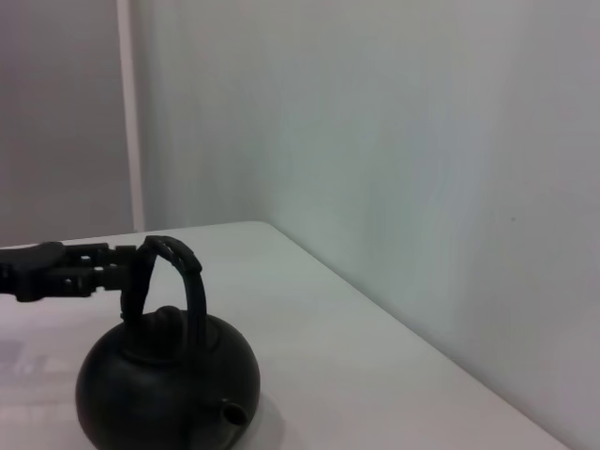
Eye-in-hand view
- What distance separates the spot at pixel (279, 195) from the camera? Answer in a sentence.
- The camera sees the spot at pixel (279, 195) at a depth of 79.1 cm.
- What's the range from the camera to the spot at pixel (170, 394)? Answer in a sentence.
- From where the picture was taken, the spot at pixel (170, 394) is about 34.6 cm away.
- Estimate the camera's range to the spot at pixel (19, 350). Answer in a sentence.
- In camera coordinates, the spot at pixel (19, 350) has a depth of 50.9 cm.
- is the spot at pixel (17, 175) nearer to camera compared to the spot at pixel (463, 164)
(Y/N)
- N
